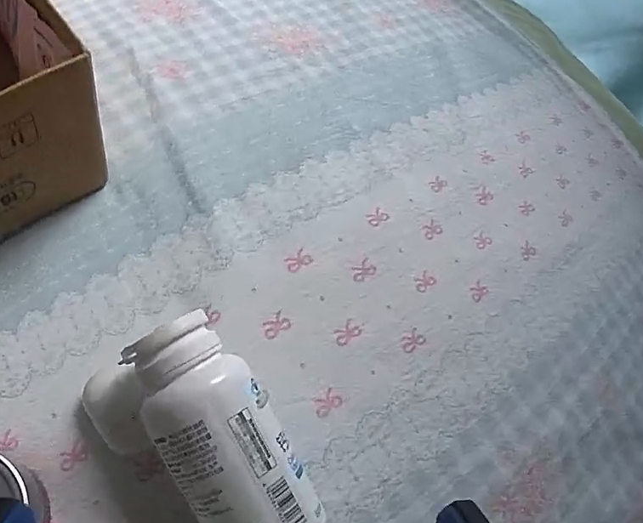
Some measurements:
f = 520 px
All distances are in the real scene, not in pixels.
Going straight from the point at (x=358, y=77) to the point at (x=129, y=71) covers 0.17 m.
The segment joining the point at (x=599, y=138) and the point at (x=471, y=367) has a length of 0.31 m.
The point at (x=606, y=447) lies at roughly 0.28 m from the camera.
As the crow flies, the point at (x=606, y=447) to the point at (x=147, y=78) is 0.39 m.
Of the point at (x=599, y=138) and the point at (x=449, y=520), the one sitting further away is the point at (x=599, y=138).
